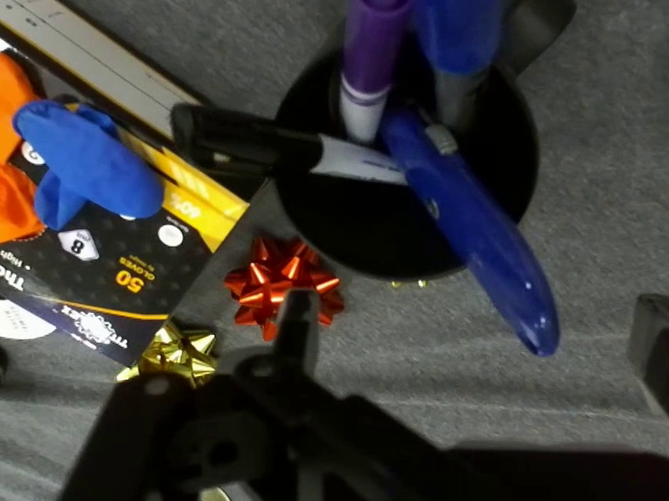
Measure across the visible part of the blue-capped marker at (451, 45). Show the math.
Actual size ≈ 1.6 cm
Opposite edges: (420, 45), (499, 45)
Size in pixels = 499 − 420 = 79 px
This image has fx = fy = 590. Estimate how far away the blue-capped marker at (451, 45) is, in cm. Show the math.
Depth = focal length × actual size ÷ size in pixels = 590 × 1.6 ÷ 79 = 11.9 cm
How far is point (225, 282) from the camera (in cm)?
32.1
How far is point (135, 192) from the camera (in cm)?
23.6
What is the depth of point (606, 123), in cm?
26.7
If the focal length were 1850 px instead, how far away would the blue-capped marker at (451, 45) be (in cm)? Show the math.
Depth = focal length × actual size ÷ size in pixels = 1850 × 1.6 ÷ 79 = 37.5 cm
